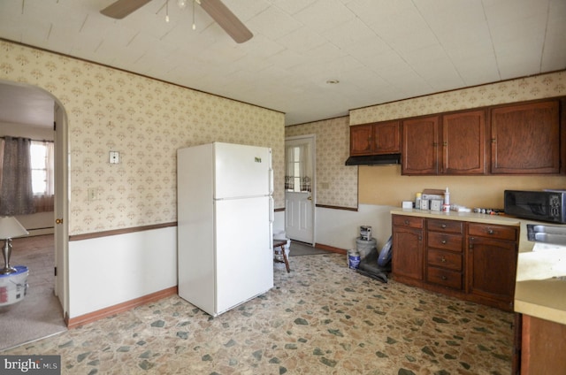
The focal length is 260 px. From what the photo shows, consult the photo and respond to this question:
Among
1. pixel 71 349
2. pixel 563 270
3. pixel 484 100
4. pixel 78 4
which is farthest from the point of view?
pixel 484 100

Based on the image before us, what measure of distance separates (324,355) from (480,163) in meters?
2.72

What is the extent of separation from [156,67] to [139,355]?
256cm

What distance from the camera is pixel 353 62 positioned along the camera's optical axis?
243 centimetres

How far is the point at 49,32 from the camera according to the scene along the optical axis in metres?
1.94

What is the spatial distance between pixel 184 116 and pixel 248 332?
8.10 feet

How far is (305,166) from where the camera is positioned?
512cm

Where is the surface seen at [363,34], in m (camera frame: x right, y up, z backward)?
(0.61, 1.16, -1.97)

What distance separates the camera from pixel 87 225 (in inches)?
96.2

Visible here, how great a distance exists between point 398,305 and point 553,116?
8.14 ft

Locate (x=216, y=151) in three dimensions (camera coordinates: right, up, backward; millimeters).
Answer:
(-640, 343, -2471)

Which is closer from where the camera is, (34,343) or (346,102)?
(34,343)

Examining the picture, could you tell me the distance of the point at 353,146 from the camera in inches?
161

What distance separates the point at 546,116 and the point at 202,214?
12.0 feet

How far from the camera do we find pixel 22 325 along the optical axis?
2355 millimetres

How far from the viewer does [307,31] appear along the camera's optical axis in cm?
192

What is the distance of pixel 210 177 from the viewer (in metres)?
2.51

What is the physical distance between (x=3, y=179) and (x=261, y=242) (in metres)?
6.40

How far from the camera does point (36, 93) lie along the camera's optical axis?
3.38m

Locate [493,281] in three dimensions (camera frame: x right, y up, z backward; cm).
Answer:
(216, -97, -265)

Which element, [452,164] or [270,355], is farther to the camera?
[452,164]

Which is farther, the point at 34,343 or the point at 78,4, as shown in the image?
the point at 34,343

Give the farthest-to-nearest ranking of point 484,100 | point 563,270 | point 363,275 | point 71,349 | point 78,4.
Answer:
point 363,275, point 484,100, point 71,349, point 78,4, point 563,270
